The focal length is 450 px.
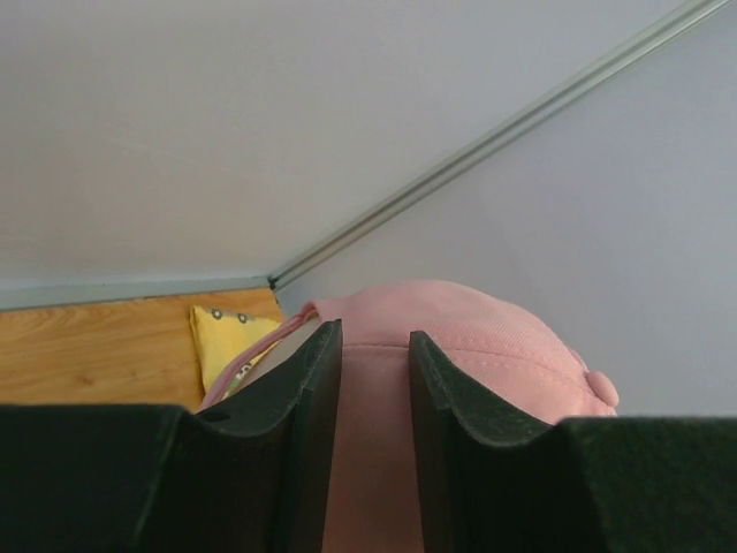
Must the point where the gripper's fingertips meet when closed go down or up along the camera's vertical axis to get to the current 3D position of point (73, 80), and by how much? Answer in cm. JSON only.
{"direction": "up", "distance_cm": 14.5}

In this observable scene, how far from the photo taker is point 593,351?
70.4 cm

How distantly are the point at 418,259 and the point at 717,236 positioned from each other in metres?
0.448

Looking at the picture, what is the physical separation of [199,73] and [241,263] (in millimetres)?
457

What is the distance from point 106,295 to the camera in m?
0.555

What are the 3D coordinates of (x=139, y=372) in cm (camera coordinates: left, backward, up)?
(28.3, -53.5, -11.0)

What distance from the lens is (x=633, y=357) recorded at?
0.680 meters

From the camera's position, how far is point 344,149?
1.818ft

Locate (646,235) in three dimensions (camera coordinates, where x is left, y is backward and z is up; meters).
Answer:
(-0.406, -0.668, 0.067)

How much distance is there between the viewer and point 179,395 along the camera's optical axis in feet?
1.859

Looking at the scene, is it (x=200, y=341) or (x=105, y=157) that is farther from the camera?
(x=200, y=341)

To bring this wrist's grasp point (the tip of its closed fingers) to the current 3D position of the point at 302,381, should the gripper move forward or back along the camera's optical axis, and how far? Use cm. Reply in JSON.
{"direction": "back", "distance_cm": 5.5}

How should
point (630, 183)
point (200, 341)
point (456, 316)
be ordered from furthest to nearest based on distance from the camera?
point (630, 183)
point (200, 341)
point (456, 316)

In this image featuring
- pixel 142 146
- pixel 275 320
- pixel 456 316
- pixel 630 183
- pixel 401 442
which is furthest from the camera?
pixel 275 320

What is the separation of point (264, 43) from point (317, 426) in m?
0.324

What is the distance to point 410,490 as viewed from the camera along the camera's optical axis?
0.411 feet

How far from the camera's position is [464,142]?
0.726 metres

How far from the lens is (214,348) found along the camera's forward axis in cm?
64.2

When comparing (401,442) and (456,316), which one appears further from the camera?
(456,316)

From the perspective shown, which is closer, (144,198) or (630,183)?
(144,198)

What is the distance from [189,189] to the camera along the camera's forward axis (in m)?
0.464

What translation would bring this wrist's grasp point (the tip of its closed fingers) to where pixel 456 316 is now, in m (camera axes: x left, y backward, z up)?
(-0.030, -0.012, 0.006)

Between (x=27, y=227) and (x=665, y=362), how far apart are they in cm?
80.5

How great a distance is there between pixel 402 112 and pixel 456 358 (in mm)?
451

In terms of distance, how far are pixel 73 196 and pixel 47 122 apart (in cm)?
9.7

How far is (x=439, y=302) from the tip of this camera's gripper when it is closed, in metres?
0.035

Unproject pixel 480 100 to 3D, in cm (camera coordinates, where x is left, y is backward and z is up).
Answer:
(-14.3, -60.8, 24.4)
